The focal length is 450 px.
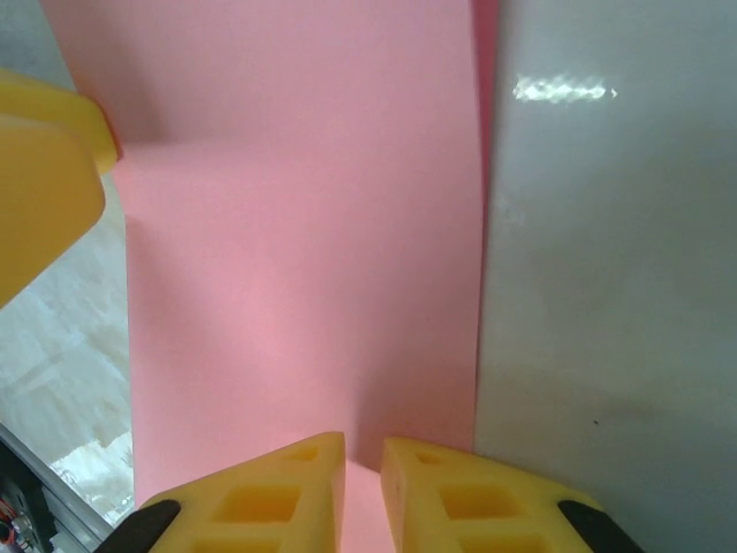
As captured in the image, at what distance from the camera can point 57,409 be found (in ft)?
0.676

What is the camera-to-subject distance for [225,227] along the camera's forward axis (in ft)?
0.311

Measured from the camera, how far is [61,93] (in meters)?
0.093

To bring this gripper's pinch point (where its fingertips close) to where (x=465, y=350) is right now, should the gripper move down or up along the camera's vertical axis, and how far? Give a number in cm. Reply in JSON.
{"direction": "up", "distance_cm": 2.4}

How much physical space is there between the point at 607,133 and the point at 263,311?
71 mm

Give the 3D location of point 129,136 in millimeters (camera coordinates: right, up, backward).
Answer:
(-55, 33, -103)

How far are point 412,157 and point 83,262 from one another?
122 millimetres

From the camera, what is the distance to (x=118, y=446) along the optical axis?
176mm

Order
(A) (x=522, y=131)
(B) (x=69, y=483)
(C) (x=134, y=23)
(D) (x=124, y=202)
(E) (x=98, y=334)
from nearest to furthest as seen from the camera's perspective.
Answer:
(A) (x=522, y=131) < (C) (x=134, y=23) < (D) (x=124, y=202) < (E) (x=98, y=334) < (B) (x=69, y=483)

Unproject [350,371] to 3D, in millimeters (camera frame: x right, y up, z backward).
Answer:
(-4, -18, -88)

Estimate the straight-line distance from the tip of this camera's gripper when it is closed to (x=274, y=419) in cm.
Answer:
2.7

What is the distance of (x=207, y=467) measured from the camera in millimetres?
135

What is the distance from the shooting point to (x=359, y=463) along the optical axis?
0.313 feet

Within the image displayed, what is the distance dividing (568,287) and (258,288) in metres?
0.061

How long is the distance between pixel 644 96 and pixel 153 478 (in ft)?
0.590

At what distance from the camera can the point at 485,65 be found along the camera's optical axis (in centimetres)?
5.7

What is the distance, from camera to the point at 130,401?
0.152 metres

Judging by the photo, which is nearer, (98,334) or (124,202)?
(124,202)

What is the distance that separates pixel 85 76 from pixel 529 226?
105 mm

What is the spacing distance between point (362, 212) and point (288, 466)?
43mm

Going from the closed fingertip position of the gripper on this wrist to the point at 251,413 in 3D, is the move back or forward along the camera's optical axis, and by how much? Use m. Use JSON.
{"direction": "forward", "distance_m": 0.019}

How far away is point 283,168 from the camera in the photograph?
0.266 feet

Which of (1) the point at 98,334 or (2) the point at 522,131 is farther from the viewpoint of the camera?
(1) the point at 98,334

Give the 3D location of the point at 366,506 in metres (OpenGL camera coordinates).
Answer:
(0.000, -0.049, -0.099)

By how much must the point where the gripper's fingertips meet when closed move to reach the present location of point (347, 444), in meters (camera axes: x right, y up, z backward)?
(-0.005, 0.001, -0.003)

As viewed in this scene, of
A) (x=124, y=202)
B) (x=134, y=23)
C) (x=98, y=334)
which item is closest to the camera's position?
(x=134, y=23)

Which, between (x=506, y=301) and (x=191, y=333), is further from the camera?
(x=191, y=333)
